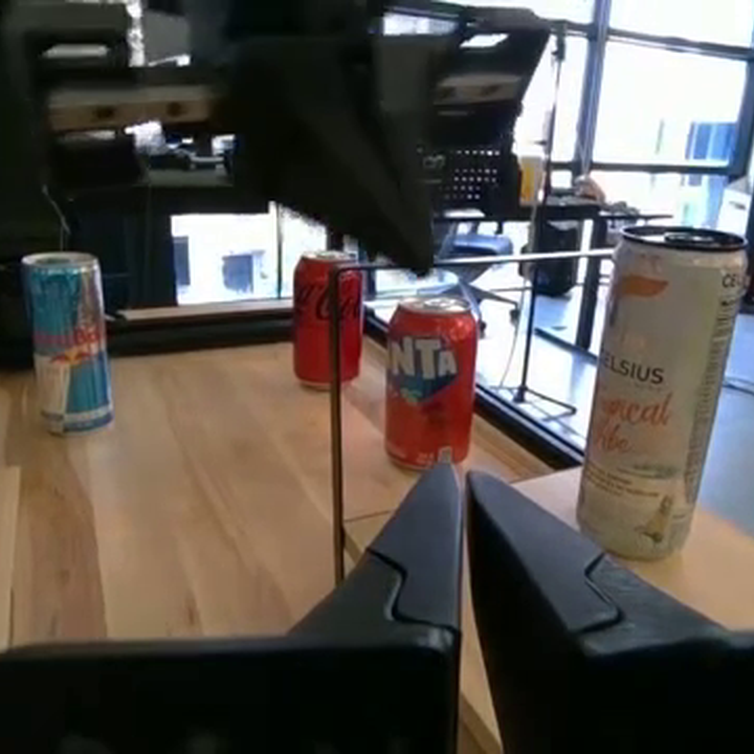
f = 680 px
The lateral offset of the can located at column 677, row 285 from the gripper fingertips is 0.101 meters to the right.
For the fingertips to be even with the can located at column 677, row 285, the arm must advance 0.186 meters.
